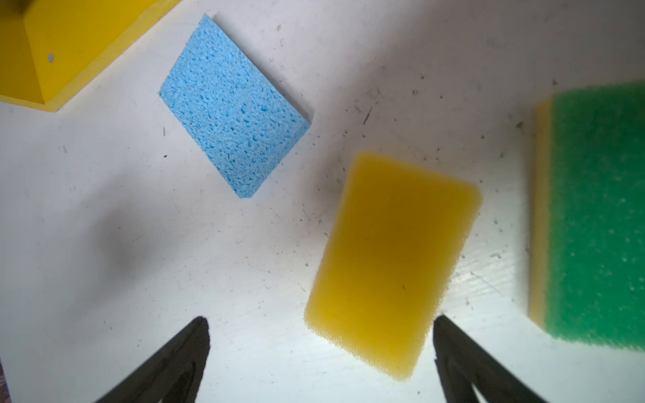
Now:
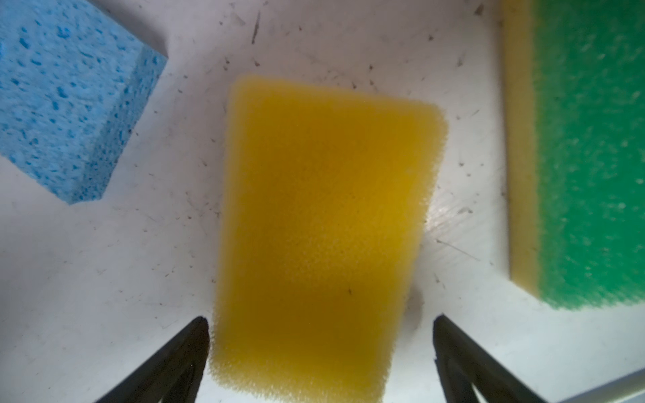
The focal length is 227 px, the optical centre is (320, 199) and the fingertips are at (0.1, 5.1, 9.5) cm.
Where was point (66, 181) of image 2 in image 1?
[243, 185]
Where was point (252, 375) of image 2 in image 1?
[329, 329]
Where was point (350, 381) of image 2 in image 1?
[392, 350]
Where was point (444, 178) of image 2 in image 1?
[481, 229]
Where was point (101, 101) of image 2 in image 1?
[274, 146]
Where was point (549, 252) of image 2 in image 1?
[552, 296]
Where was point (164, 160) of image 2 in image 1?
[294, 182]
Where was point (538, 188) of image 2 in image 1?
[548, 249]
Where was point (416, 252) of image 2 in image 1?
[450, 274]
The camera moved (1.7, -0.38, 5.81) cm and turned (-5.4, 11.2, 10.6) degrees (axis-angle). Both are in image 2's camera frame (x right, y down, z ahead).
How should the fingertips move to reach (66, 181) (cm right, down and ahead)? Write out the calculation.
In image 1: (243, 185)
Lens distortion: small
With the camera's turn undone = (243, 185) rotated by (5.4, -11.2, -10.6) degrees = (185, 181)
Disparity in x = 185 − 66 = 119 px
Pixels from centre = 185 − 320 = -135 px
Depth = (focal length × move right − pixels from centre × move ahead) / disparity = (227 × 1.7 − (-135) × 5.81) / 119 = (385.9 − (-784.35)) / 119 = 1170.25 / 119 = 9.8 cm
Right of the camera = (x − centre x) × depth / focal length = (66 − 320) × 9.8 / 227 = -11.0 cm
Down from the camera = (y − centre y) × depth / focal length = (181 − 199) × 9.8 / 227 = -0.8 cm
From the fingertips = (right, down, depth) − fingertips = (-11.0, -0.8, 9.8) − (0.1, 5.1, 9.5) = (-11.1, -5.9, 0.3) cm
Between the fingers? no
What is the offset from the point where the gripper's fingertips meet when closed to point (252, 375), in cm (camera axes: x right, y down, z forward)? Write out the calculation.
In image 1: (329, 329)
Lens distortion: small
With the camera's turn undone = (329, 329) rotated by (5.4, -11.2, -10.6) degrees = (306, 303)
Disparity in y = 303 − 375 = -72 px
Pixels from centre = 303 − 199 = 104 px
Depth = (focal length × move down − pixels from centre × move ahead) / disparity = (227 × (-0.38) − 104 × 5.81) / (-72) = (-86.26 − 604.24) / (-72) = -690.5 / (-72) = 9.6 cm
Right of the camera ≈ -2.9 cm
Down from the camera ≈ 7.0 cm
From the fingertips = (right, down, depth) − fingertips = (-2.9, 7.0, 9.6) − (0.1, 5.1, 9.5) = (-3.0, 1.9, 0.1) cm
Between the fingers? maybe
